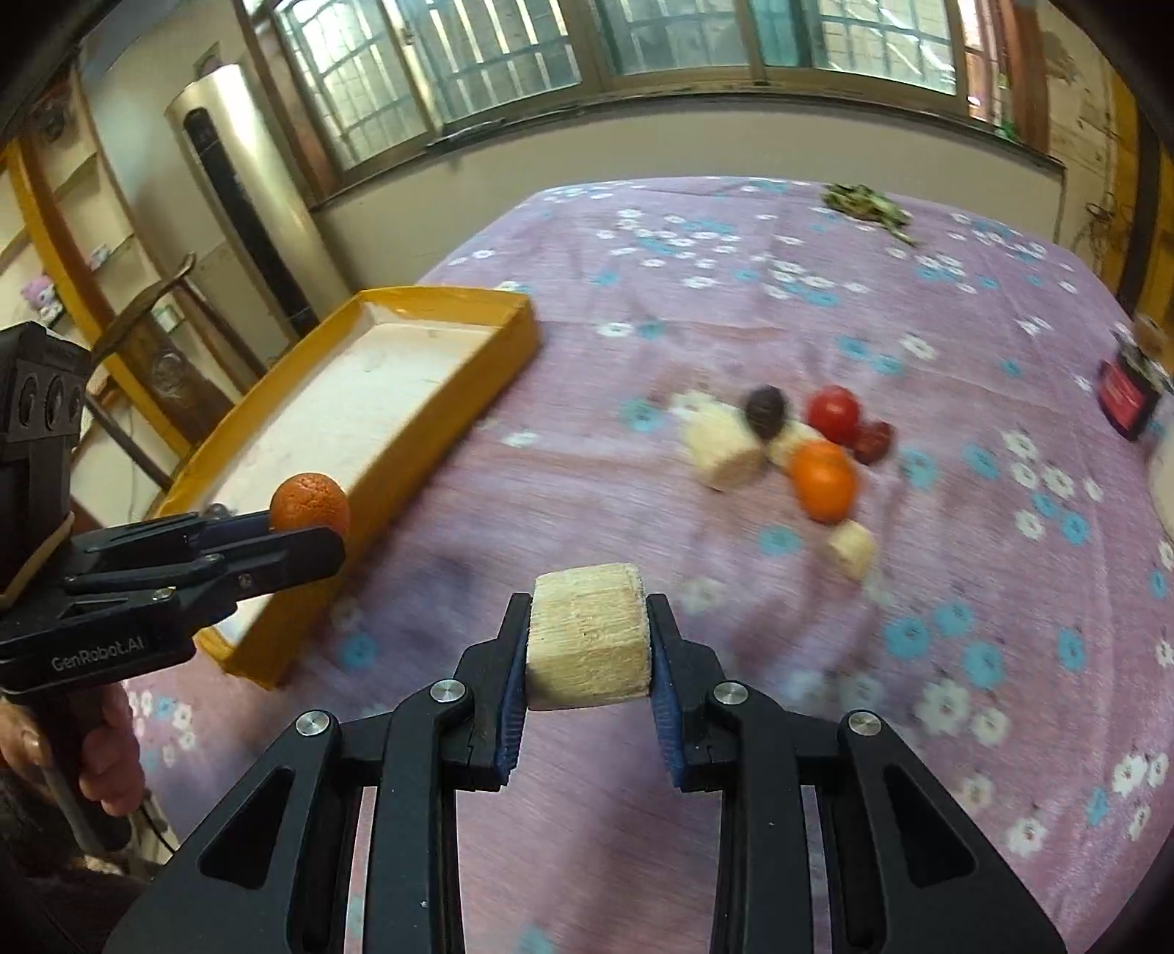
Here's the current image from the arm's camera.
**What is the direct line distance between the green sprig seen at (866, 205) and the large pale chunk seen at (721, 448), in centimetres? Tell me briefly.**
43.5 centimeters or so.

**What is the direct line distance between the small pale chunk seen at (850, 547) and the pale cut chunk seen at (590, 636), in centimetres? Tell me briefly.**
12.3 centimeters or so.

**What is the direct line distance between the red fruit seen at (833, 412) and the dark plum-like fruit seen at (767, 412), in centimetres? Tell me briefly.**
3.7 centimeters or so.

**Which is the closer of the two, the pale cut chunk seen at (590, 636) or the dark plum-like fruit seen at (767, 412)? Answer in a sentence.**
The pale cut chunk is closest.

